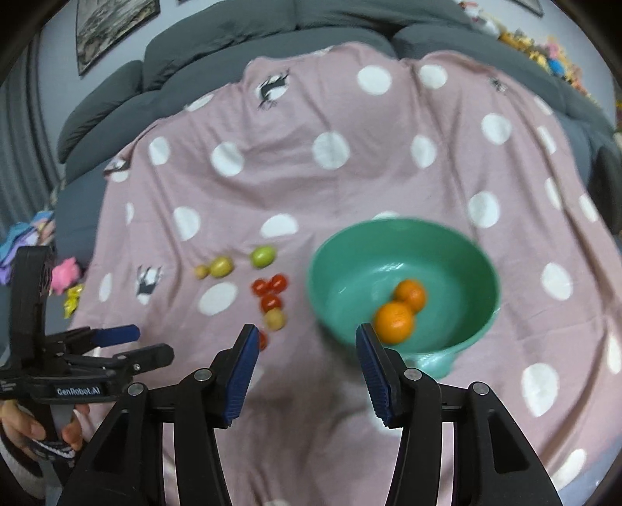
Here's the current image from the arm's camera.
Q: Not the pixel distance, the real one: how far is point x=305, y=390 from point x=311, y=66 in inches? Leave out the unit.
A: 21.0
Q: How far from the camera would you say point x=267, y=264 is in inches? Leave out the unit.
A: 15.8
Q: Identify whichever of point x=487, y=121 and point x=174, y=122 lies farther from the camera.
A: point x=174, y=122
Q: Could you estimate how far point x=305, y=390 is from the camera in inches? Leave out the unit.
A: 7.5
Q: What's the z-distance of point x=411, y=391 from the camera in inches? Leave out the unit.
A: 2.7
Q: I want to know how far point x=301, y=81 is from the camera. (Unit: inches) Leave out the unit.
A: 14.3
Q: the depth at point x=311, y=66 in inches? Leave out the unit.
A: 14.1
